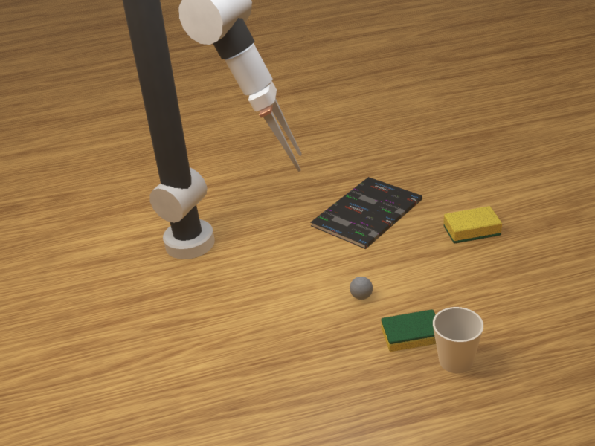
Checking: how far is the book at (366, 212) from my camera right now? 1.52 m
Is the point at (227, 1) nearer to the camera than the point at (178, 352), or the other way round? the point at (227, 1)
Quick one: depth of the sponge at (409, 330)? 1.20 m
what is distance of the point at (165, 140) to the camera 1.32 m
What depth does the camera see the ball at (361, 288) at? 1.29 m
Checking: how far is the point at (425, 65) from my camera right now? 2.12 m
